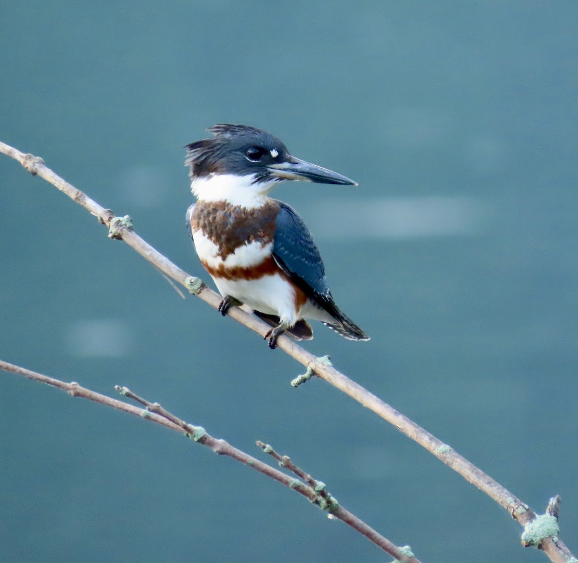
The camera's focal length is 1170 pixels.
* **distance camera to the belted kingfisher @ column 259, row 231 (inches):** 45.5
